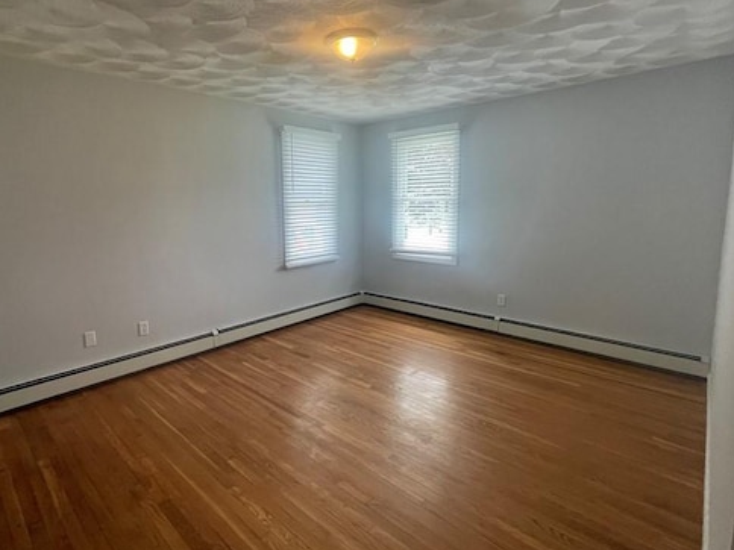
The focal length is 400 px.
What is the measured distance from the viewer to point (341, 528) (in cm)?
179

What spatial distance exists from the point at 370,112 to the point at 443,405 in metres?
3.04

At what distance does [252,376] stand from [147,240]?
1.42m

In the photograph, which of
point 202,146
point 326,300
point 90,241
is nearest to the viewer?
point 90,241

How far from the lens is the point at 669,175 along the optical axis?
3185 mm

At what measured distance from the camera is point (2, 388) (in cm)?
250

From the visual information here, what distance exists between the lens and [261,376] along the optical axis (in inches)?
125

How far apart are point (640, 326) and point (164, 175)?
4.10 metres

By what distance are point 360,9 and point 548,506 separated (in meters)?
2.48

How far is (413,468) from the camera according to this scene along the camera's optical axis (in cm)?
218

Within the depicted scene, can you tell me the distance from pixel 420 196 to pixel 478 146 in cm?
83

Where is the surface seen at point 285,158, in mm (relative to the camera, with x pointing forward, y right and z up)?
(4047, -873, 1245)

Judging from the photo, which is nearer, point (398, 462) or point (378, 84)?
point (398, 462)

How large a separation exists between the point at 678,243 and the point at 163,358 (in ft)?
13.8

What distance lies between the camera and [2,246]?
7.80 ft

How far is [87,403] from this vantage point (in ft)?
8.87

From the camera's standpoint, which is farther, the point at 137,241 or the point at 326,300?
the point at 326,300

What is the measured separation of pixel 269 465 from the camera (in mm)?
2151

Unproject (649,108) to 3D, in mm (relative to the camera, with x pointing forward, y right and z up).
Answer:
(3172, 2135, 1290)

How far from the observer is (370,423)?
8.43ft

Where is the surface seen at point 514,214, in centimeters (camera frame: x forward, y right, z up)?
(395, 139, 60)

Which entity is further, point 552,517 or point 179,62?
point 179,62

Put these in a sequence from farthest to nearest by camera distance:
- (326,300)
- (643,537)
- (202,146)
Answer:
(326,300), (202,146), (643,537)
